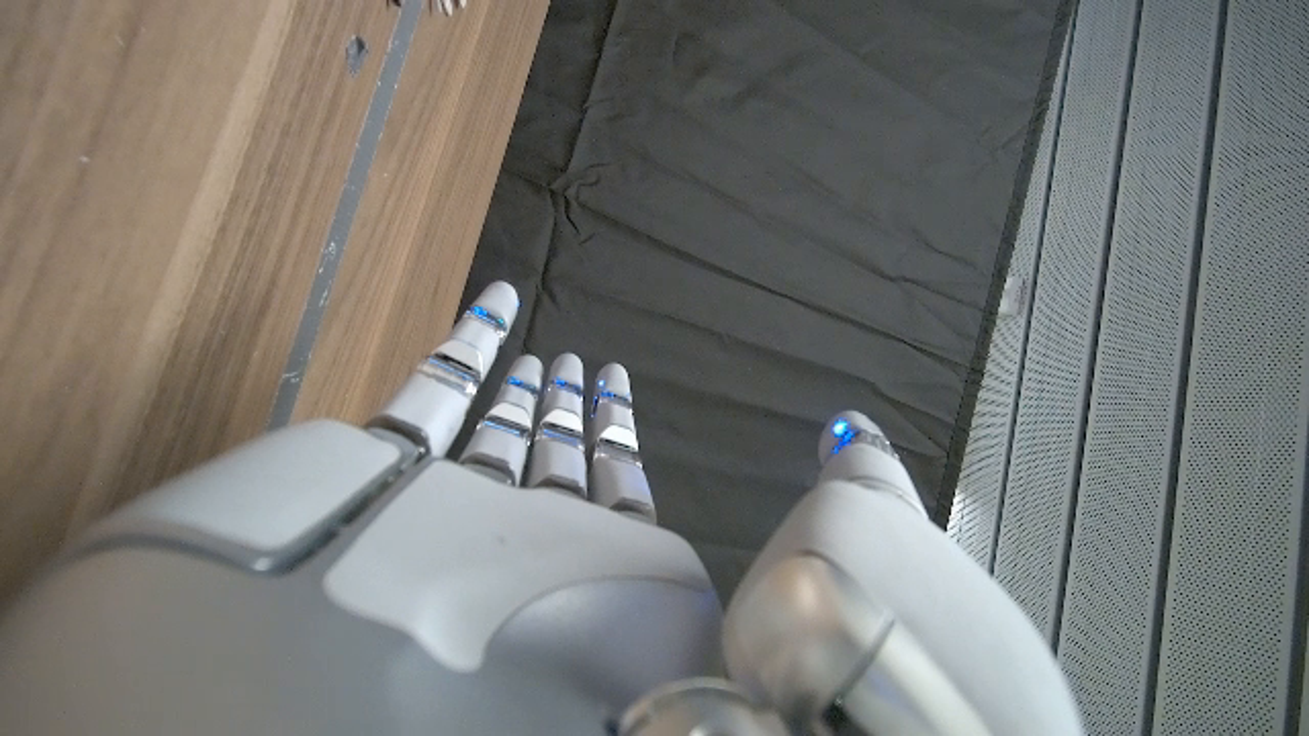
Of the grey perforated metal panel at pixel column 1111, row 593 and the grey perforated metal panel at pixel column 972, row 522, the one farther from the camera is the grey perforated metal panel at pixel column 972, row 522.
